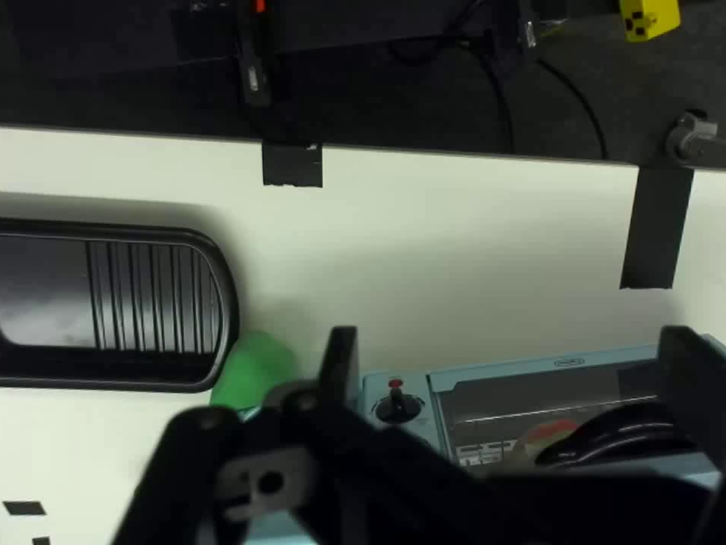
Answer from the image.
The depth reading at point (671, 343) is 6 inches.
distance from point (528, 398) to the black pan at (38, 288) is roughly 17 inches
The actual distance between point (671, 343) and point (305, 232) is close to 15 inches.
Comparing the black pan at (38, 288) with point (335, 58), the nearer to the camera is the black pan at (38, 288).
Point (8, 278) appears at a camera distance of 20 inches.
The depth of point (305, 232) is 19 inches.
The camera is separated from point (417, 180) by 19 inches.
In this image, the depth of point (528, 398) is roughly 17 inches.
